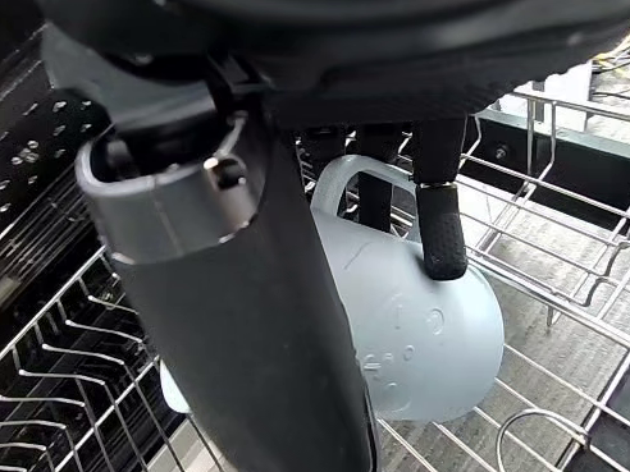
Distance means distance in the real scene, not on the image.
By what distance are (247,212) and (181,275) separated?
15 mm

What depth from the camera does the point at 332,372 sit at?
0.086 m

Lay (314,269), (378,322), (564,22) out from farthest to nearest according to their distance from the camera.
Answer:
(378,322) > (314,269) > (564,22)

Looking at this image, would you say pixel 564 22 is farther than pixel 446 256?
No

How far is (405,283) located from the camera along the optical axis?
0.138 m

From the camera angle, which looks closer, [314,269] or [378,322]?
[314,269]

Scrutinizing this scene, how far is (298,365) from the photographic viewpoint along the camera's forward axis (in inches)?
3.16

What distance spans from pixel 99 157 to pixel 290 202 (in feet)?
0.096

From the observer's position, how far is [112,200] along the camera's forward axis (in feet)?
0.184

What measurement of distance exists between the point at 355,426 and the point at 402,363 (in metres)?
0.043

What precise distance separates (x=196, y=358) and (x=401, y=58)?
0.064 meters

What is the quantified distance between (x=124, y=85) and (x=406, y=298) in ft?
0.363

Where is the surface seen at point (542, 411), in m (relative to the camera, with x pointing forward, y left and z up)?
(0.223, -0.137, -0.105)

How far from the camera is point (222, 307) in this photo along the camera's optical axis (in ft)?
0.222

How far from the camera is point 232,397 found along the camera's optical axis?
81 millimetres

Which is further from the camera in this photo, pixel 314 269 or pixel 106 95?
pixel 314 269

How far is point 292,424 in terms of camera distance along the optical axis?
8.7 centimetres

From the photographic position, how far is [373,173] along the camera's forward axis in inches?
5.87

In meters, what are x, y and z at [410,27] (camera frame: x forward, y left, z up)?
(0.045, -0.011, 0.025)

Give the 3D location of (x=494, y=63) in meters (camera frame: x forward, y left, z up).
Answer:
(0.051, -0.025, 0.024)

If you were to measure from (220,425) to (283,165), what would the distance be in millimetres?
60

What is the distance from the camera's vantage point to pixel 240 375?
0.255 ft

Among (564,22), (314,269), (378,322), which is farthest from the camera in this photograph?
(378,322)
